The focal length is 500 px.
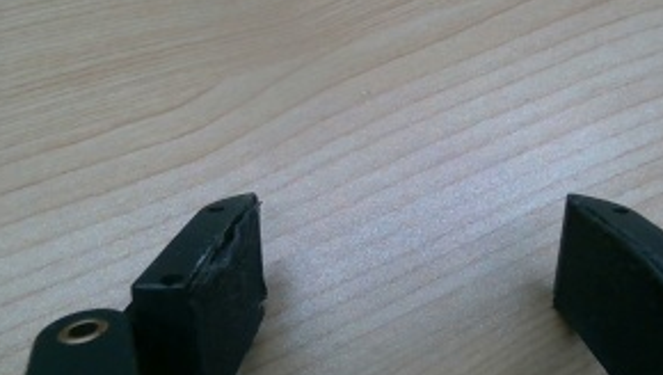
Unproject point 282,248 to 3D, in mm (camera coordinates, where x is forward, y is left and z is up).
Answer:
(113, 11, -14)

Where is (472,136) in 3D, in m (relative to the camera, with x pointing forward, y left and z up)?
(0.126, -0.036, 0.013)

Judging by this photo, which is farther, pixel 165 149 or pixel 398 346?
pixel 165 149

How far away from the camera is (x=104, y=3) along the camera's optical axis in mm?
160

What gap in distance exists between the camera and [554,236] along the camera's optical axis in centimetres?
11.0

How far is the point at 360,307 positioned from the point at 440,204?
0.031m

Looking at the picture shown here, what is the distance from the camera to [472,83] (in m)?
0.136

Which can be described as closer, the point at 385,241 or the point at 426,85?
the point at 385,241

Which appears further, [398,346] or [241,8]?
[241,8]

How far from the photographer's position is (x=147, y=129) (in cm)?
13.3

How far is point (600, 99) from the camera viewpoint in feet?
0.428

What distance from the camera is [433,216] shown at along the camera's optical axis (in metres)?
0.115

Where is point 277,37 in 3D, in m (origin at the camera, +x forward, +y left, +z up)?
(0.148, 0.015, 0.044)

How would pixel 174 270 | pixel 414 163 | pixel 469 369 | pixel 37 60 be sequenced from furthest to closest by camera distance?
pixel 37 60
pixel 414 163
pixel 469 369
pixel 174 270

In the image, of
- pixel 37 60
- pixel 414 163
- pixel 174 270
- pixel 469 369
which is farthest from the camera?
pixel 37 60

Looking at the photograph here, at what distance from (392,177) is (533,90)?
4.9 centimetres

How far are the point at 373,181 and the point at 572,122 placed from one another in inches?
2.18

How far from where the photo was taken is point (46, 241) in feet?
0.385

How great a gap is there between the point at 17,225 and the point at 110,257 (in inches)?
1.01

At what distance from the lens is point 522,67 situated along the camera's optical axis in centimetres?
13.8

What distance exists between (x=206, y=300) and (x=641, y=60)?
13.5 centimetres

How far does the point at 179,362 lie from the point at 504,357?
6.3 centimetres

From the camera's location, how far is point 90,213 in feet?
0.395
